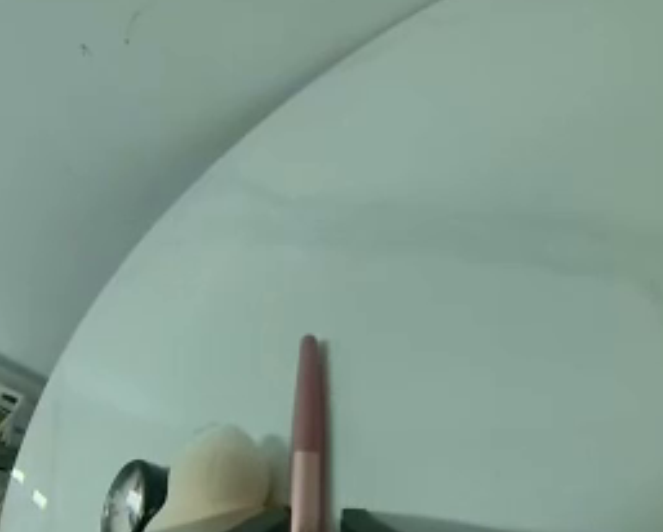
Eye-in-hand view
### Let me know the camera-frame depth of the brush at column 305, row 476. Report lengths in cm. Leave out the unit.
12.4

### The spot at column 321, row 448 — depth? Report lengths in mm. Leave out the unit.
128

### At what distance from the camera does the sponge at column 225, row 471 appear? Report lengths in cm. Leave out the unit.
11.9

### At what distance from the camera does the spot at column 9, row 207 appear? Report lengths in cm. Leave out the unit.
73.0

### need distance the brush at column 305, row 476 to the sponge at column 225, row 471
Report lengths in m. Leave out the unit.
0.028

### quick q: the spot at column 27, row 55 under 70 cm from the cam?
Yes

